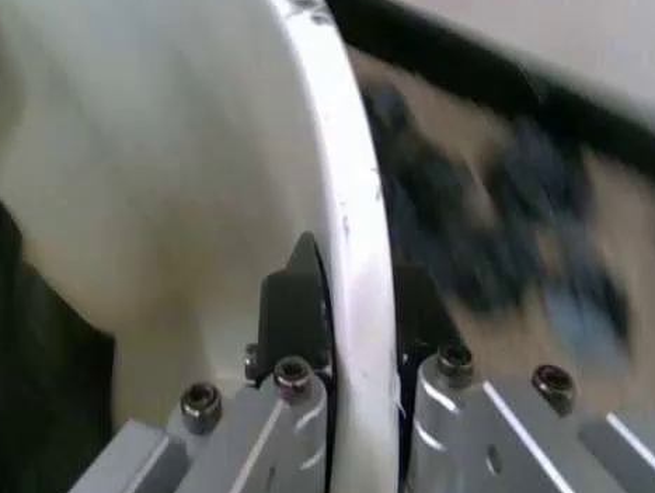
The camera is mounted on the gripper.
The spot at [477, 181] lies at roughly 40.7 cm from the camera.
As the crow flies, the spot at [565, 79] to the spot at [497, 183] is 7.8 cm.
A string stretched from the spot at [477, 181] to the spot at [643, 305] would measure 14.7 cm.
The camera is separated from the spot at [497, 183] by 40.8 cm.
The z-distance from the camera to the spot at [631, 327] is 37.9 cm.
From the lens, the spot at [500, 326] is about 37.3 cm away.
